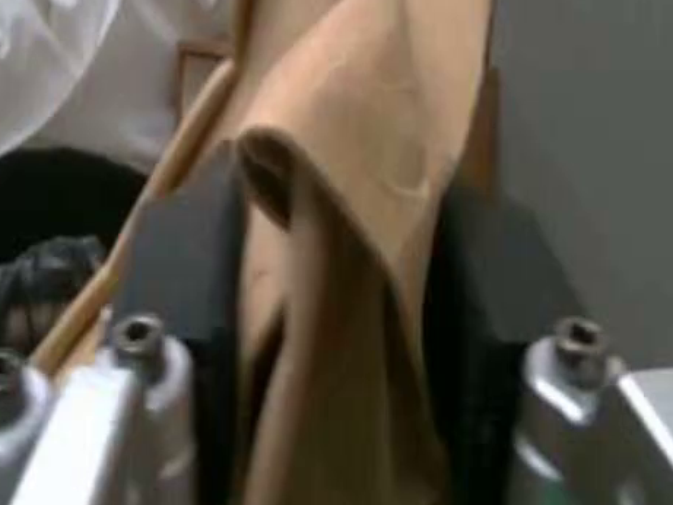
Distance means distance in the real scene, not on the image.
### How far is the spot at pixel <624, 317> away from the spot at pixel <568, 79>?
roughly 26.9 cm

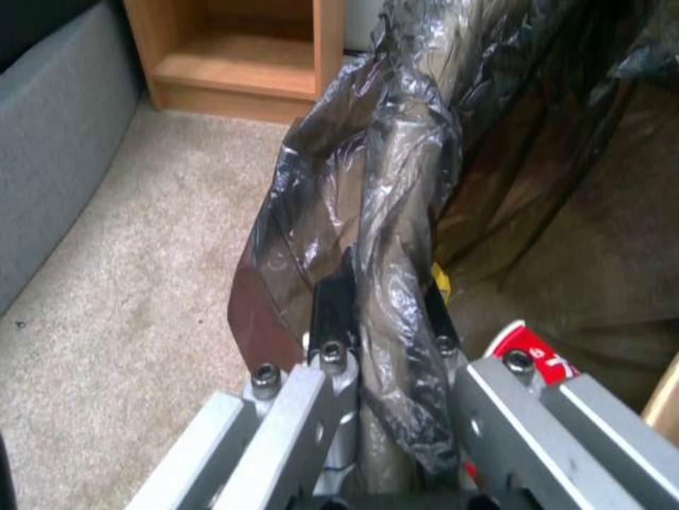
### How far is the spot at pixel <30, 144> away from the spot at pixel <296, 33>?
roughly 56.8 cm

